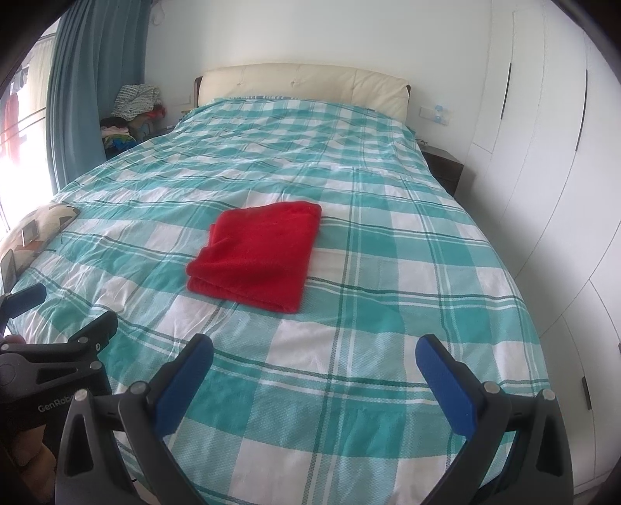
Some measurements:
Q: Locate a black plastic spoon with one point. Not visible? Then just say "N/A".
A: N/A
Q: What's the as-the-crow-flies distance from pixel <389, 137> to pixel <387, 350>? Measure in inches. Roughly is fine.
A: ~52 inches
Q: From the camera's point of view, which is nearer: pixel <212, 197> or the cream headboard located at <303, 86>? Not visible? Then just say "N/A".
A: That would be pixel <212, 197>.
